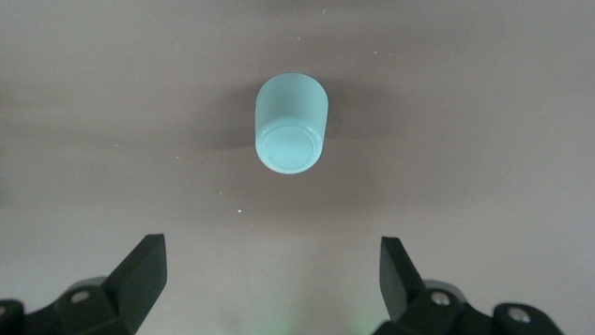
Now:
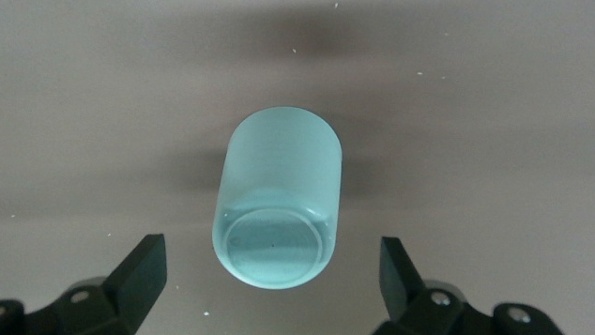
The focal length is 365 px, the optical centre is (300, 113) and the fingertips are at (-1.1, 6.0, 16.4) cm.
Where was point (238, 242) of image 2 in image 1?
[270, 145]
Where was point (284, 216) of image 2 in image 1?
[295, 130]
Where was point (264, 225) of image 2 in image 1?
[284, 136]
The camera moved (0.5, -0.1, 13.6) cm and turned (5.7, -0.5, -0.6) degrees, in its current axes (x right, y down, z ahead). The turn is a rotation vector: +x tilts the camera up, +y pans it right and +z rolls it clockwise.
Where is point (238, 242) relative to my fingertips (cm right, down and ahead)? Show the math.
Match in image 1: (270, 145)
Lens distortion: small
Corrected for the turn = (270, 145) rotated by (-5.7, 0.5, 0.6) degrees = (272, 182)
Parallax in y = 182 - 242 = -60 px
Pixels from centre = 182 - 113 = 69 px
Depth = (focal length * move down - pixels from centre * move ahead) / parallax = (365 * (-0.1) - 69 * 13.6) / (-60) = (-36.5 - 938.4) / (-60) = -974.9 / (-60) = 16.2 cm
Right of the camera = (x - centre x) * depth / focal length = (238 - 300) * 16.2 / 365 = -2.8 cm
Down from the camera = (y - centre y) * depth / focal length = (242 - 113) * 16.2 / 365 = 5.7 cm
Offset = (right, down, depth) - fingertips = (-2.8, 5.7, 16.2) - (-1.1, 6.0, 16.4) = (-1.7, -0.3, -0.2) cm
If I closed now, would that point be between the fingertips? yes
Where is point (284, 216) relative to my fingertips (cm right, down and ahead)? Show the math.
Match in image 1: (295, 130)
Lens distortion: small
Corrected for the turn = (295, 130) rotated by (-5.7, 0.5, 0.6) degrees = (298, 167)
Parallax in y = 167 - 216 = -49 px
Pixels from centre = 167 - 113 = 54 px
Depth = (focal length * move down - pixels from centre * move ahead) / parallax = (365 * (-0.1) - 54 * 13.6) / (-49) = (-36.5 - 734.4) / (-49) = -770.9 / (-49) = 15.7 cm
Right of the camera = (x - centre x) * depth / focal length = (284 - 300) * 15.7 / 365 = -0.7 cm
Down from the camera = (y - centre y) * depth / focal length = (216 - 113) * 15.7 / 365 = 4.4 cm
Offset = (right, down, depth) - fingertips = (-0.7, 4.4, 15.7) - (-1.1, 6.0, 16.4) = (0.4, -1.6, -0.7) cm
If I closed now, would that point be between the fingertips? maybe
